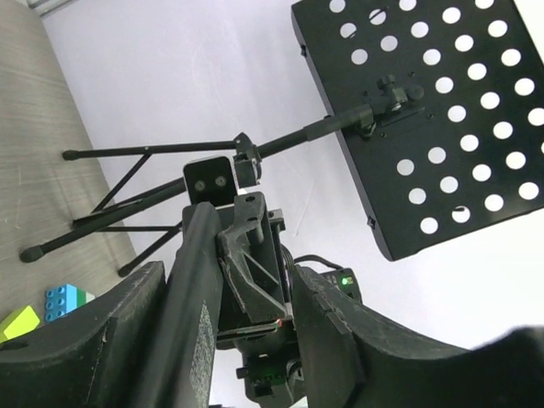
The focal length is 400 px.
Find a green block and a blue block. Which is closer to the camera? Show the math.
Green block: at (21, 321), depth ≈ 43.1 cm
Blue block: at (60, 296), depth ≈ 50.6 cm
Compare the depths: 43.1 < 50.6
Closer: green block
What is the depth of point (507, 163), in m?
0.517
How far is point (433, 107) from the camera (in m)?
0.539
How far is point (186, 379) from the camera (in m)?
0.097
